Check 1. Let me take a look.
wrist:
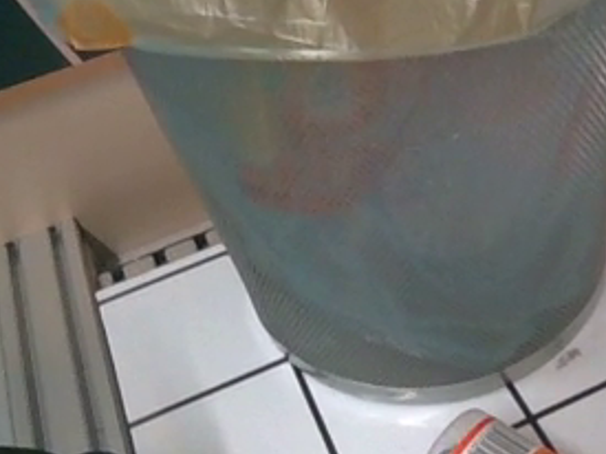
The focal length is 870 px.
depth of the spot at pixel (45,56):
55 centimetres
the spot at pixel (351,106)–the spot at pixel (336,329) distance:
15 centimetres
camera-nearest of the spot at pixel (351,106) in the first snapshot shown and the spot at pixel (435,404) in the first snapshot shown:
The spot at pixel (351,106) in the first snapshot shown
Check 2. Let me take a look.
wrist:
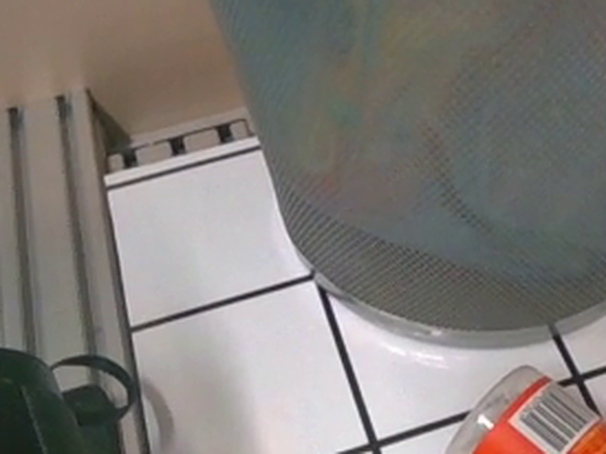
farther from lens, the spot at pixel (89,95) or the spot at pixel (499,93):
The spot at pixel (89,95)
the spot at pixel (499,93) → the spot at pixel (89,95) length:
35 centimetres
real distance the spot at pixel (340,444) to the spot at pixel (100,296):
15 centimetres
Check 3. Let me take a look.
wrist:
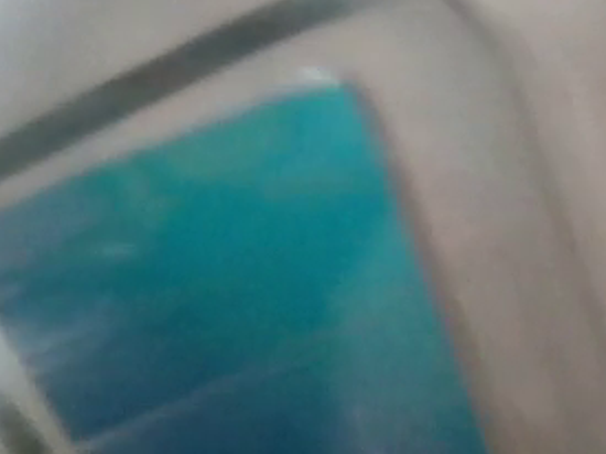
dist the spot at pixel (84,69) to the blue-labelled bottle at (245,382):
4 centimetres
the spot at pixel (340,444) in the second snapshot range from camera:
39 centimetres
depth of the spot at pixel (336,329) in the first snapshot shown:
43 centimetres
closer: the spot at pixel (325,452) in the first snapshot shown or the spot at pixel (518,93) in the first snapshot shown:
The spot at pixel (518,93) in the first snapshot shown
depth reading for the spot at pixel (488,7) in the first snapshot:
26 centimetres
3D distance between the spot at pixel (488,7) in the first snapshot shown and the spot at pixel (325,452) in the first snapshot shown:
27 centimetres
